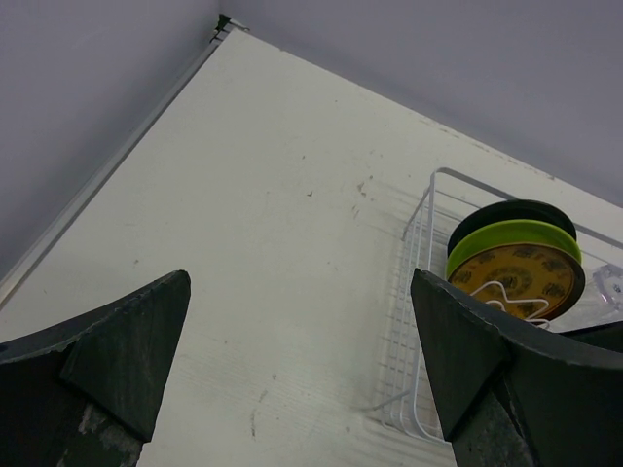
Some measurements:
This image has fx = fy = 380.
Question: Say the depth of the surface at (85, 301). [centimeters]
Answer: 37.7 cm

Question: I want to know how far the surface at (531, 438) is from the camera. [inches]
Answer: 2.8 in

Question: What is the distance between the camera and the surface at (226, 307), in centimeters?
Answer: 41.5 cm

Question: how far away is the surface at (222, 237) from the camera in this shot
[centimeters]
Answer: 45.5 cm

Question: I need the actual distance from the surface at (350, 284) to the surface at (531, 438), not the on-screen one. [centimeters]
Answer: 40.3 cm

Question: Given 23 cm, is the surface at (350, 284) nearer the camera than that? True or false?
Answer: false

